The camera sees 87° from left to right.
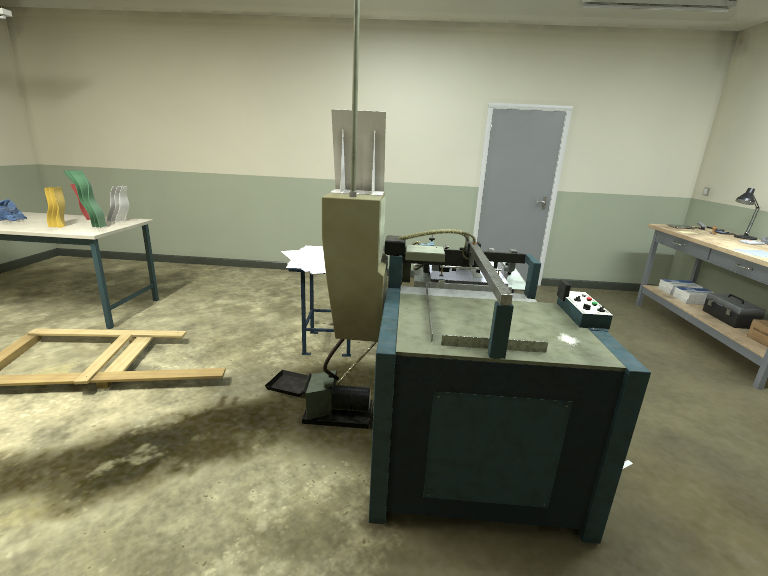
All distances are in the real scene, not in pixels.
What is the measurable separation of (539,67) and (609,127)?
3.327ft

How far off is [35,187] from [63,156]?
1.706ft

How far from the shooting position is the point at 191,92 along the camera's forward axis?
460.6 cm

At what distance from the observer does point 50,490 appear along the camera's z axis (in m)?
1.85

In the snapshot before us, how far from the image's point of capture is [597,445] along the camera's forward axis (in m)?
1.58

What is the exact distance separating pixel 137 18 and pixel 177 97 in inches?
33.08

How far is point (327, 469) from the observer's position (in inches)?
80.55

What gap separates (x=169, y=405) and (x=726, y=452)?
325.1 cm

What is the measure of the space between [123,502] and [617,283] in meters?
5.23

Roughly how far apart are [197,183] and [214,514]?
164.30 inches

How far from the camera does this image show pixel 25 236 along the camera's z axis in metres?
3.19

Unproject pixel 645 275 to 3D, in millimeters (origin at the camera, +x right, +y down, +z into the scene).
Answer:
(2834, -135, 4412)

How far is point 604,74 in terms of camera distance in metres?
4.29

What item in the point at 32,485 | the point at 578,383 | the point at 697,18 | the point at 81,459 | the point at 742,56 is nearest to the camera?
the point at 578,383

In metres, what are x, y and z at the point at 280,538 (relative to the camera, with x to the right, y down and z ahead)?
(-0.427, 1.033, 1.679)

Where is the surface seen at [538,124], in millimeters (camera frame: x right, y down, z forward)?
(1704, -1803, 4490)

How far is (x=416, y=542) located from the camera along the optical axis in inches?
66.51

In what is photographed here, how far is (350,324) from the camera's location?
6.739ft

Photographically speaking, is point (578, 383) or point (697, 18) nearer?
point (578, 383)

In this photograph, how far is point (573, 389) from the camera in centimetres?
151.1

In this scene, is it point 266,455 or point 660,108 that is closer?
point 266,455

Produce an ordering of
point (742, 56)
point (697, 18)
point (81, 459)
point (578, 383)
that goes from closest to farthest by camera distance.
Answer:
point (578, 383) < point (81, 459) < point (697, 18) < point (742, 56)

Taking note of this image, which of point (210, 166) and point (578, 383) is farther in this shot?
point (210, 166)
